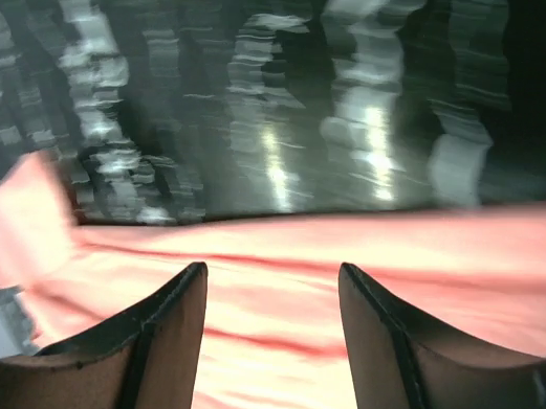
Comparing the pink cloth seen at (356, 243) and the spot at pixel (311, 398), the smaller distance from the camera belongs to the pink cloth seen at (356, 243).
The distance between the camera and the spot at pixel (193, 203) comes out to 29 centimeters.
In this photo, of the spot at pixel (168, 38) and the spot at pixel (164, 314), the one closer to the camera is the spot at pixel (164, 314).
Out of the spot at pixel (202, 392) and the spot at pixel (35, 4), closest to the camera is the spot at pixel (35, 4).
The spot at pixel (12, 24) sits 34 centimeters from the camera.
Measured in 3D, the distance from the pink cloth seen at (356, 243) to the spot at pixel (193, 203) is 13 centimeters.
